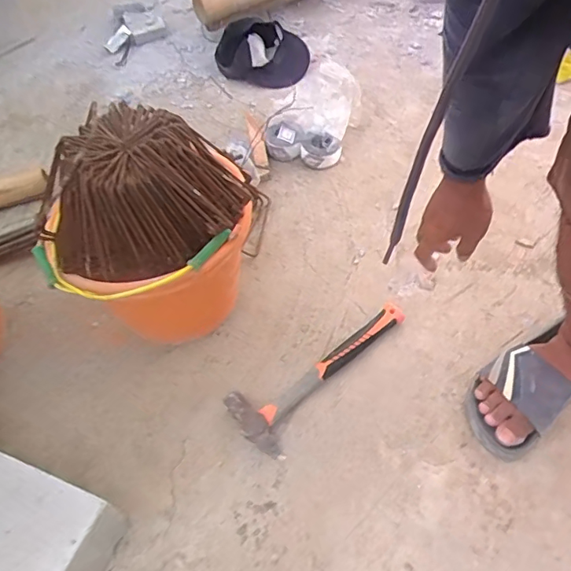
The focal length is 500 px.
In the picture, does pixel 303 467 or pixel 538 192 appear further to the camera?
pixel 538 192

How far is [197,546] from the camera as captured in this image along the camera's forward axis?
66.1 centimetres

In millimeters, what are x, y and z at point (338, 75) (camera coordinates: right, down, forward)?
(117, -463, 1094)

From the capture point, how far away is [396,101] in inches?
48.85

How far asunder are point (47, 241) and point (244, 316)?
0.341 m

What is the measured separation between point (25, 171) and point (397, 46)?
3.460 feet

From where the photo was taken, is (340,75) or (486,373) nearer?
(486,373)

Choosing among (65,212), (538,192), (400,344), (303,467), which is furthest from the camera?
(538,192)

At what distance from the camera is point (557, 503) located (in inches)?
26.20

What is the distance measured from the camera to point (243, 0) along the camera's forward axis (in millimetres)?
1412

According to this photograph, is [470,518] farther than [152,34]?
No

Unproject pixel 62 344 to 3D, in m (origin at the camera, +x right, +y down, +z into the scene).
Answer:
(-0.390, 0.103, 0.867)

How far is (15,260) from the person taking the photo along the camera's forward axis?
1.023 meters

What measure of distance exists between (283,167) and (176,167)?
1.778 feet

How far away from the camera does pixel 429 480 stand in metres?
0.698

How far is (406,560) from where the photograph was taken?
0.637 meters

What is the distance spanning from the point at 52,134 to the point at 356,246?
3.208 ft

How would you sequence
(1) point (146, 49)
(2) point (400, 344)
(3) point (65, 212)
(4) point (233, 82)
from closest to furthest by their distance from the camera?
(3) point (65, 212)
(2) point (400, 344)
(4) point (233, 82)
(1) point (146, 49)

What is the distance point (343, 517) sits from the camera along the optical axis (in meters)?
0.675

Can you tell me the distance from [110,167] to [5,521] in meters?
0.450

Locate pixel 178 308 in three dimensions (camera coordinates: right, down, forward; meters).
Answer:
(-0.156, 0.034, 0.724)

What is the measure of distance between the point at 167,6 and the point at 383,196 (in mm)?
1100

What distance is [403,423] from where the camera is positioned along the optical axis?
0.751 meters
